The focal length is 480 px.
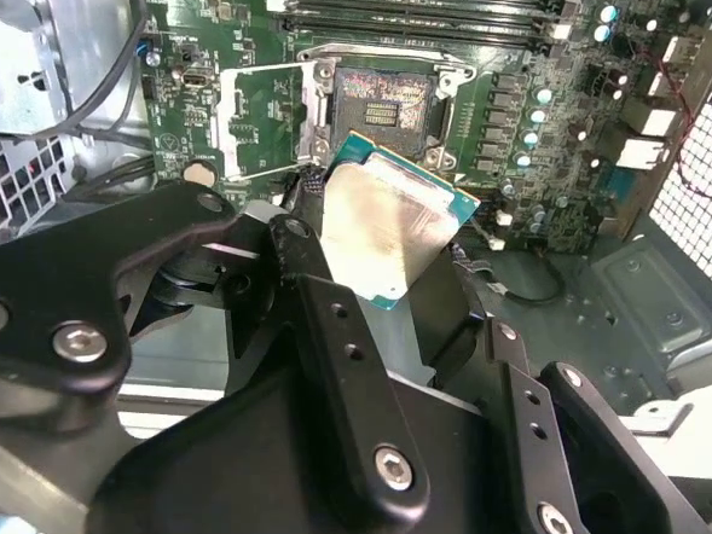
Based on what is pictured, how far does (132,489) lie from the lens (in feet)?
0.171

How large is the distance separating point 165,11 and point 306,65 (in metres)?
0.083

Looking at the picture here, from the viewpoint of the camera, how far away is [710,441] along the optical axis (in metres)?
0.237

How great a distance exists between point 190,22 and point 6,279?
244mm

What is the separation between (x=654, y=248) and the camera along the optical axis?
0.278m

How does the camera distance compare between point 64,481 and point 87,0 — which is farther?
point 87,0

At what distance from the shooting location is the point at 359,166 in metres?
0.134

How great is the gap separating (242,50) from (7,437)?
258 millimetres

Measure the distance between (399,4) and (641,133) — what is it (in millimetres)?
151

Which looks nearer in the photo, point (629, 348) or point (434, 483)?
point (434, 483)

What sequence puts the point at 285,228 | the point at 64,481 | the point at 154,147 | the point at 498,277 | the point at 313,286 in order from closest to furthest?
the point at 64,481, the point at 313,286, the point at 285,228, the point at 154,147, the point at 498,277

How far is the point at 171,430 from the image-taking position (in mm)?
62

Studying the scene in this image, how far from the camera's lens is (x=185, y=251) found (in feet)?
0.316

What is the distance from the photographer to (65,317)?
6.2 centimetres

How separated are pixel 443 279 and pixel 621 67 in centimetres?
21.3

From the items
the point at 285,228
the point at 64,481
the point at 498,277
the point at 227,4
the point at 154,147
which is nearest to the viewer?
the point at 64,481

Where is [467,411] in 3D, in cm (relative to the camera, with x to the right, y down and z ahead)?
(2.1, 2.7, 9.1)

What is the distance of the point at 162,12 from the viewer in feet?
0.839

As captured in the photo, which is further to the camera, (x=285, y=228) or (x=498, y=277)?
(x=498, y=277)

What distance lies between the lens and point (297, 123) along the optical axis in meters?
0.293

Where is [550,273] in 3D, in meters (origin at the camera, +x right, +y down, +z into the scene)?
(0.130, 0.004, 0.324)

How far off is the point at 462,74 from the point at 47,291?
26.0 centimetres

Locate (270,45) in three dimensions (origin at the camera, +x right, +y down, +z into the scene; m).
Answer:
(-0.048, -0.125, 0.266)
